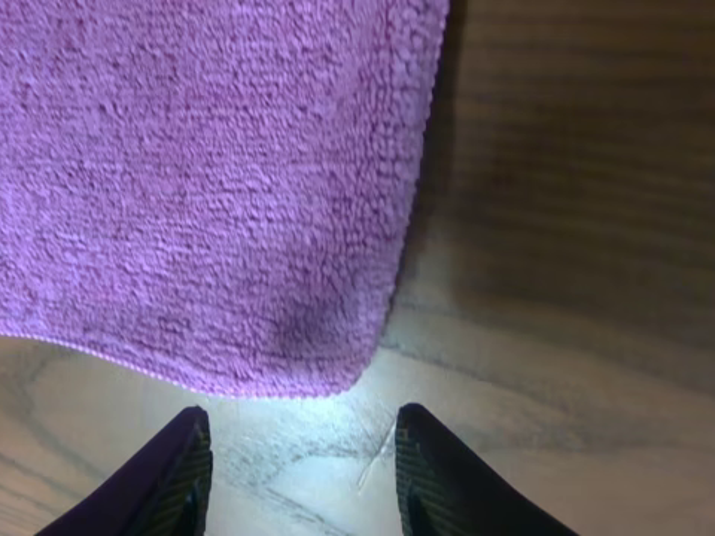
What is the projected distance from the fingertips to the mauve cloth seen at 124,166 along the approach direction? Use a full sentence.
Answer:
Depth-wise, along the approach, the mauve cloth seen at 124,166 lies in front of the fingers by 44 millimetres.
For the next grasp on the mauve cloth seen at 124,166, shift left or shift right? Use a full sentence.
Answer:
Compared with the jaws, the mauve cloth seen at 124,166 is off to the left.
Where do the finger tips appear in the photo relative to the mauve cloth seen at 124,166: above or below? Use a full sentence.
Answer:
The finger tips appear below the mauve cloth seen at 124,166 in the photo.
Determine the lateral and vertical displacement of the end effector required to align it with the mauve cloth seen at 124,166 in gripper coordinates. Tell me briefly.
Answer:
Move 42 millimetres left and 45 millimetres up.
